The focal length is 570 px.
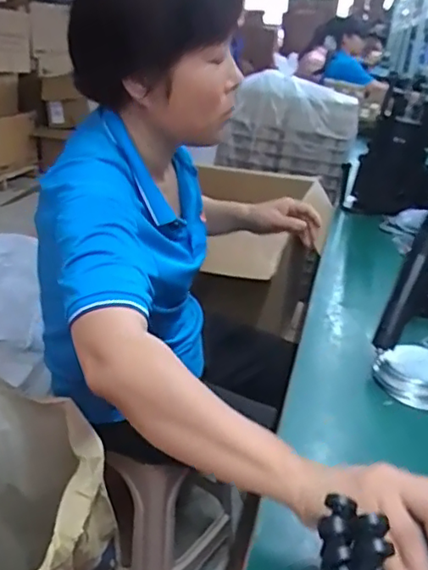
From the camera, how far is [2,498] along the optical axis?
0.878m

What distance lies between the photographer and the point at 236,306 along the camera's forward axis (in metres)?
1.312

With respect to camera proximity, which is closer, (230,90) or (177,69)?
(177,69)

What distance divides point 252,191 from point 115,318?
1171mm

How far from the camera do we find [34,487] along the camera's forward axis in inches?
34.98

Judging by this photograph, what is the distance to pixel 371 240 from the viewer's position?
1369mm

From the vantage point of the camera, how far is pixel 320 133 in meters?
2.021

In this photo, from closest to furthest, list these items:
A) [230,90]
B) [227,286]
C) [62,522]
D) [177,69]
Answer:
[62,522]
[177,69]
[230,90]
[227,286]

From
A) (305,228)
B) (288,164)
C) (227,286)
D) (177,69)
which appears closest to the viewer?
(177,69)

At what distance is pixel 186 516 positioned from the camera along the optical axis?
1419mm

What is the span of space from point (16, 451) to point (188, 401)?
50.3 centimetres

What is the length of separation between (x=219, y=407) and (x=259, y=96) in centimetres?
180.3

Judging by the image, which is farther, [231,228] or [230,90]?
[231,228]

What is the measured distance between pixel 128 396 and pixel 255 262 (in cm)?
78.7

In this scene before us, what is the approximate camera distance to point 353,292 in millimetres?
1102

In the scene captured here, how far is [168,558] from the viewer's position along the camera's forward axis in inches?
44.03

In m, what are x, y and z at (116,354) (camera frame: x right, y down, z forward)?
(-0.095, 0.068, 0.548)

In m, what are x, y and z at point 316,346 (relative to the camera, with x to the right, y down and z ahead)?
(0.157, 0.096, 0.887)

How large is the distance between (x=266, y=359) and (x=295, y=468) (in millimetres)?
828

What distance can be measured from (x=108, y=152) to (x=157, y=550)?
785 millimetres

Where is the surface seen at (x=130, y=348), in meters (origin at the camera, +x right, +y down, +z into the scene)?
(-0.082, 0.062, 0.550)

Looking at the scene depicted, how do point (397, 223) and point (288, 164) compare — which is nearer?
point (397, 223)

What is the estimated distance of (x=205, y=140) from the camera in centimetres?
80.6
